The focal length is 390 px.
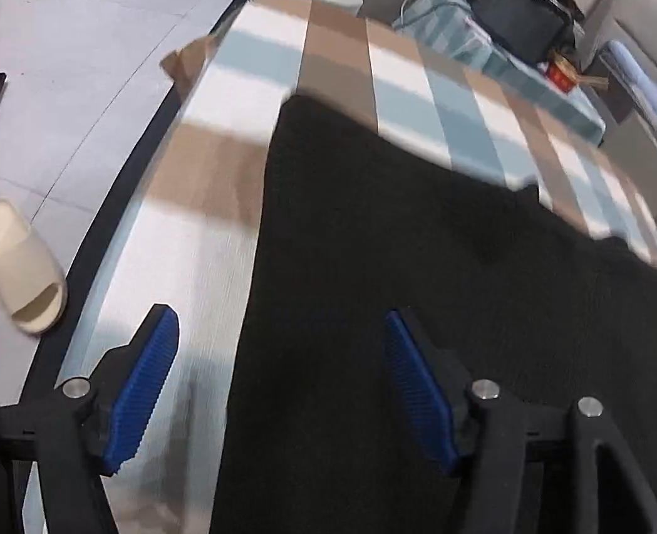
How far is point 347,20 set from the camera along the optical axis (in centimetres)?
39.8

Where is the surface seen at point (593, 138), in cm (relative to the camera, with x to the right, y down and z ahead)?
(92.2, -38.5, 105.1)

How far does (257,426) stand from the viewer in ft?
0.494

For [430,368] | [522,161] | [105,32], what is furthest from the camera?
[105,32]

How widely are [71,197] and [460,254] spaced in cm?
87.4

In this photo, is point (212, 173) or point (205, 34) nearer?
point (212, 173)

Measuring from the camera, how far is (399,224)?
0.773 feet

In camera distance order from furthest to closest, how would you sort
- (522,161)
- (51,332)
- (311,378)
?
(51,332) → (522,161) → (311,378)

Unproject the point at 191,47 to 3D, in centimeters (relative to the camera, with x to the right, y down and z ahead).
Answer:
(-18.3, -29.8, 44.6)

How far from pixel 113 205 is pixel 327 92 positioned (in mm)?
692

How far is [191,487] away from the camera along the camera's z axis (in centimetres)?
13.6

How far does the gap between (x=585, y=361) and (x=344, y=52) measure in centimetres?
35.6

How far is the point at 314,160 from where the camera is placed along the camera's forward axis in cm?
22.7

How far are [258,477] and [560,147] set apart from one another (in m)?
0.538

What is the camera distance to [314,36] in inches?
13.60

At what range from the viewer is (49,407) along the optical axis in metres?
0.061

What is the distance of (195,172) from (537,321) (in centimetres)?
24.8

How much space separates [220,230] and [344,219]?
0.069 meters

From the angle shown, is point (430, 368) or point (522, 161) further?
point (522, 161)

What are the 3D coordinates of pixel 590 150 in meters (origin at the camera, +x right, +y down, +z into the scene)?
(0.450, -0.173, 0.527)

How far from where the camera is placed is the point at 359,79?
1.077 feet

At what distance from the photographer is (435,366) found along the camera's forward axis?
0.088 meters
